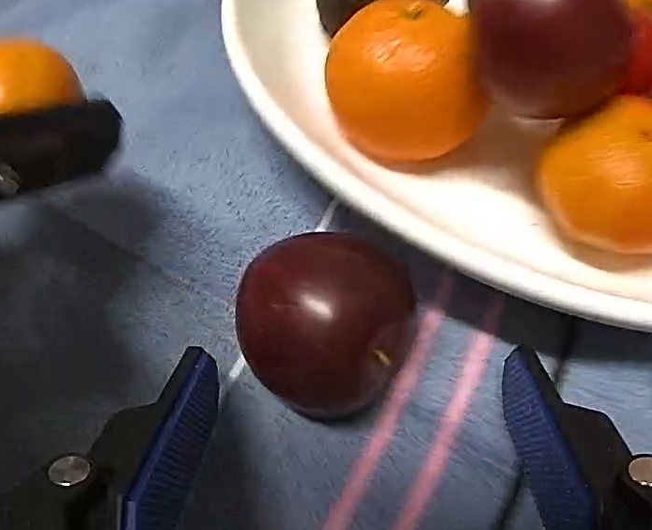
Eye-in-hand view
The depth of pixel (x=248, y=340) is 117 millimetres.
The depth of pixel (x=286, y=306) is 113 millimetres.
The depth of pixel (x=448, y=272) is 145 millimetres.
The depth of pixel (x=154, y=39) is 199 millimetres.
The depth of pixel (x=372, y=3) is 142 millimetres.
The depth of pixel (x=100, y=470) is 78 millimetres.
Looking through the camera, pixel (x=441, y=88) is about 130 millimetres away.
